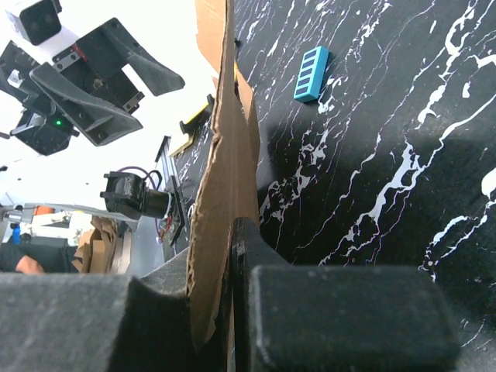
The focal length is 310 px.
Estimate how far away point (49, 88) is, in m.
0.31
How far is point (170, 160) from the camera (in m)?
0.83
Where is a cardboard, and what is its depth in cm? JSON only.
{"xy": [226, 197], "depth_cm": 10.1}
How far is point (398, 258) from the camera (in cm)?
21.5
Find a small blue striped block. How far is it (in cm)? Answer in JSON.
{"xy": [311, 75], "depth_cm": 33.5}
